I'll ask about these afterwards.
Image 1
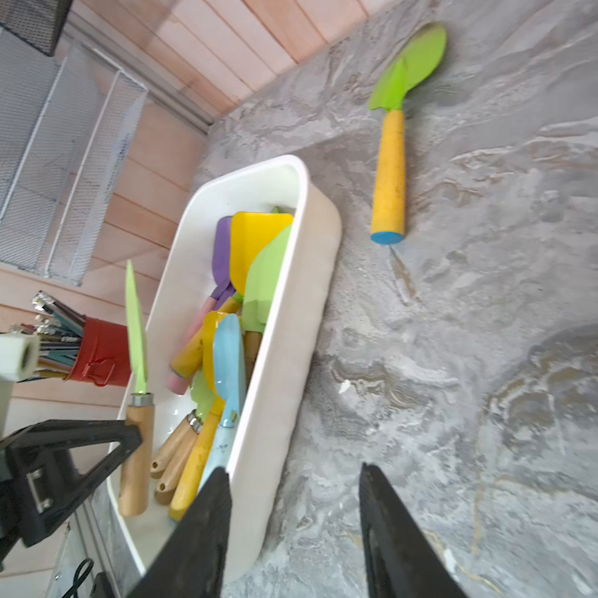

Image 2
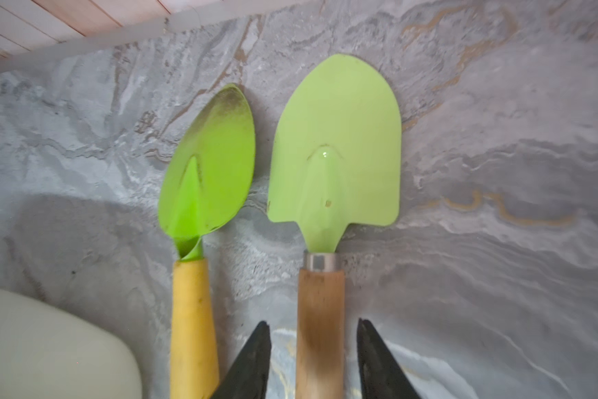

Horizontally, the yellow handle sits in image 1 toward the right.
